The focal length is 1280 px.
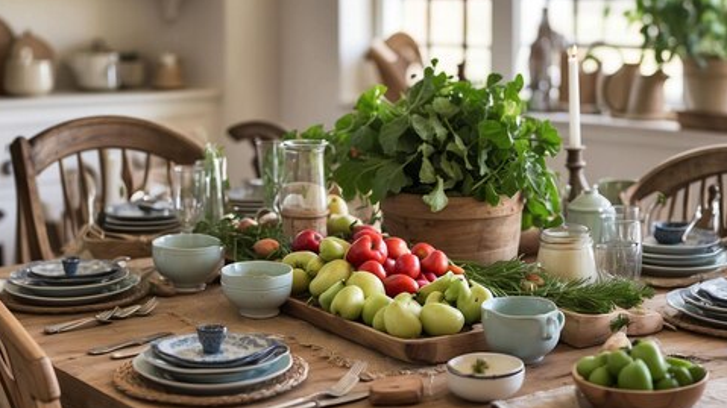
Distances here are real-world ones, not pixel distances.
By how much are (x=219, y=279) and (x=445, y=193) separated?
0.49m

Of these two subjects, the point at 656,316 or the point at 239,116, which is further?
the point at 239,116

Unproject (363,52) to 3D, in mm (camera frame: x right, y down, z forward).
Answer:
(0, -579, 4883)

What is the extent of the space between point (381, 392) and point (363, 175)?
73 centimetres

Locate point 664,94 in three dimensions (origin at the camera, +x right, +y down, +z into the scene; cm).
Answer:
(94, -34, 401)

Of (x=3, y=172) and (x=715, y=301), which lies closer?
(x=715, y=301)

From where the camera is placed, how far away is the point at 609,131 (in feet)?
13.0

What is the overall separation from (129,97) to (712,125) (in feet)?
6.89

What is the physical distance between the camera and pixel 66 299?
229cm

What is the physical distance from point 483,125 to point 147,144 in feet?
3.89

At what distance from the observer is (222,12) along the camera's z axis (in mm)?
4889

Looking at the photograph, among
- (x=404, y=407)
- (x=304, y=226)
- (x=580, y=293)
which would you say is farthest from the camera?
(x=304, y=226)

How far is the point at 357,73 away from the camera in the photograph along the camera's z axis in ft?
16.0

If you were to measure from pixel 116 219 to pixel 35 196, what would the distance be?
0.70ft

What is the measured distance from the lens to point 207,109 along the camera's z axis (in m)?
4.93

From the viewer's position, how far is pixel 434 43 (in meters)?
4.83

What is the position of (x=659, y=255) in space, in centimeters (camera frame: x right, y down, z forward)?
(57, 10, 249)

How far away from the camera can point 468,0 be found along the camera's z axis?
4.67 m

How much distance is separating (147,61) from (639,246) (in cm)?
332

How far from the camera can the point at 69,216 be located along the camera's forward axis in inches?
122

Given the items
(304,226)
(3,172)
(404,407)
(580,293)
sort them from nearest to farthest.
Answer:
(404,407) → (580,293) → (304,226) → (3,172)

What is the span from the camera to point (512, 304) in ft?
6.27
